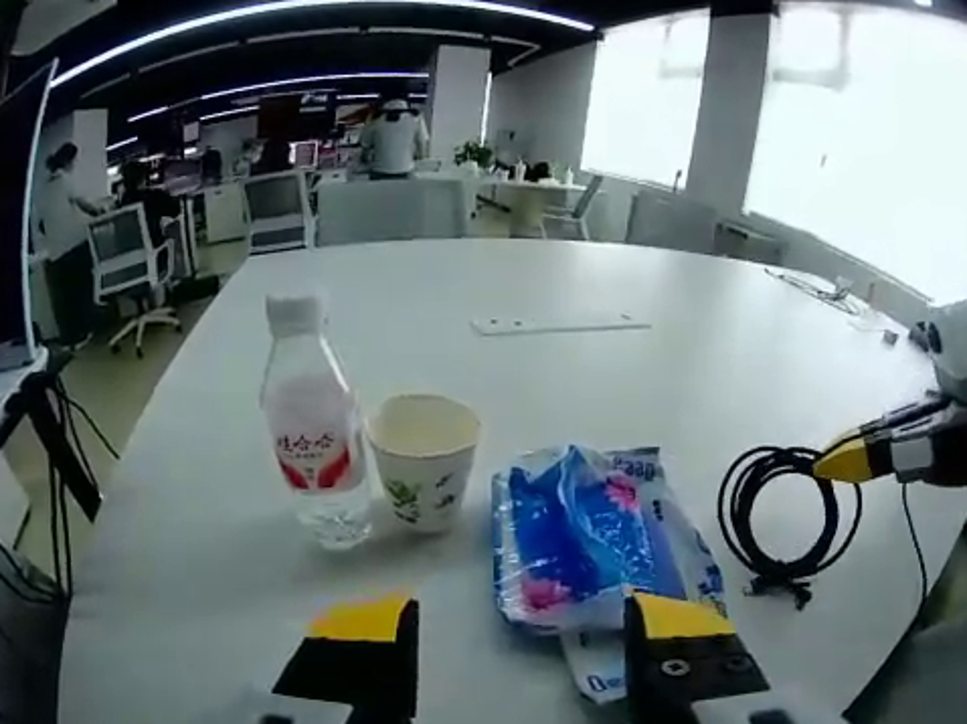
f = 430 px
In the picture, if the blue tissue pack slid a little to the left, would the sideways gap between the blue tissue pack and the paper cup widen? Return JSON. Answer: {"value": "no"}
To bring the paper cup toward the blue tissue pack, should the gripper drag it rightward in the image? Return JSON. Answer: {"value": "yes"}
